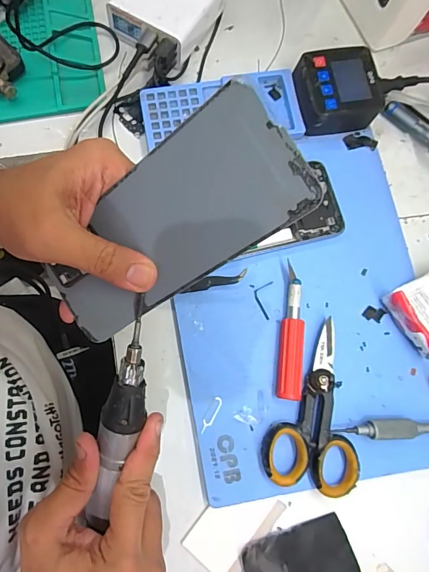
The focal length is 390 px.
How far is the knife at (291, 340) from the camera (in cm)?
33.8
